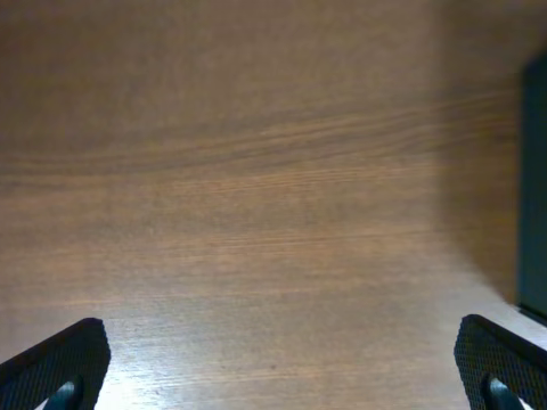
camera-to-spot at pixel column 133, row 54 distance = 306 mm
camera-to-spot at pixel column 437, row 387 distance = 282 mm
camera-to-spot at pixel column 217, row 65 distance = 297 mm
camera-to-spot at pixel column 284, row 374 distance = 296 mm
